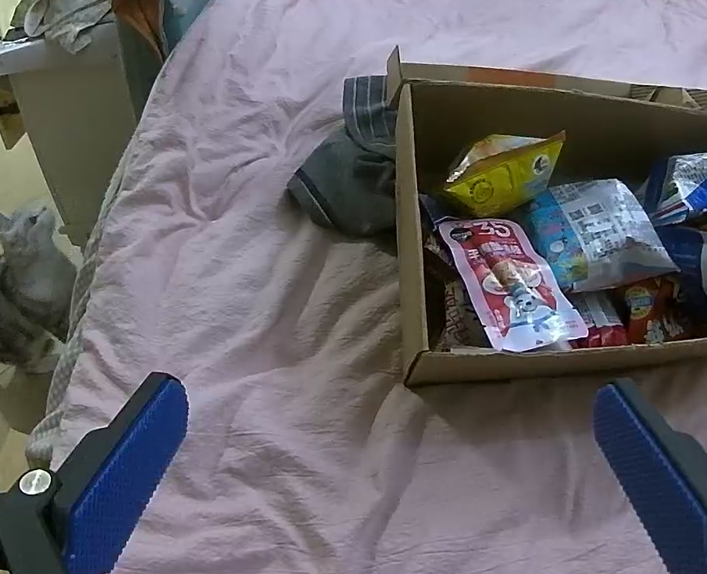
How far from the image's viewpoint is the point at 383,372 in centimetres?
31.3

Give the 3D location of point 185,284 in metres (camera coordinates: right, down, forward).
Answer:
(-0.131, 0.000, 0.361)

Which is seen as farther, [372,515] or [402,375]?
[402,375]

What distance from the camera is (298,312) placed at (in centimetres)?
35.0

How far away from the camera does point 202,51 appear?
0.455 metres

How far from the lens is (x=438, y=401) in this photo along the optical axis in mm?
296

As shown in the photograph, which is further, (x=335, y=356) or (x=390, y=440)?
(x=335, y=356)

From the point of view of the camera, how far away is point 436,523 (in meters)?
0.241

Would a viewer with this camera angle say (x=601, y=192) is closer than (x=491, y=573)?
No

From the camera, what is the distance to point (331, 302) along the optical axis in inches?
13.97

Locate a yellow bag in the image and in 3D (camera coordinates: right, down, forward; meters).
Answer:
(504, 179), at (0.097, -0.069, 0.294)

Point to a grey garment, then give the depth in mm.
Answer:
(351,179), 401 mm

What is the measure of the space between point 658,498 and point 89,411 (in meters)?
0.323

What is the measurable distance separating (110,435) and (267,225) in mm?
333

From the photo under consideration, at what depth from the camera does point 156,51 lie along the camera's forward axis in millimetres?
459

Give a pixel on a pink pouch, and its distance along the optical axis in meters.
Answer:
(508, 288), 0.266 meters

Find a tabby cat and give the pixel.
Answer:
(16, 292)

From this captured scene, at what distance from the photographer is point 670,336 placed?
0.291 m

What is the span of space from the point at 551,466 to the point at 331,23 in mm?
674

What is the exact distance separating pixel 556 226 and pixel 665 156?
0.158 m

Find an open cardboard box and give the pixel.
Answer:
[574,362]

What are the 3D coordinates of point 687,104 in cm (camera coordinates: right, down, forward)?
(30.9, -16.4, 34.5)
